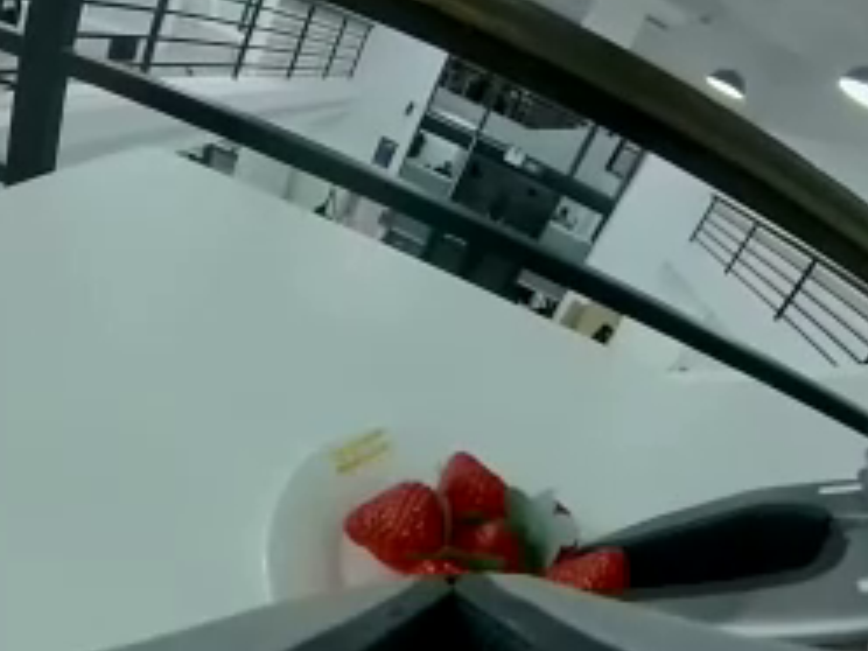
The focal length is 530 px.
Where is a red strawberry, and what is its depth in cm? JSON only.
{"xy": [404, 526], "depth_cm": 18.1}
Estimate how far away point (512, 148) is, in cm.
812.8
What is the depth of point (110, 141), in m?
2.641
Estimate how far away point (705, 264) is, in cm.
753.0
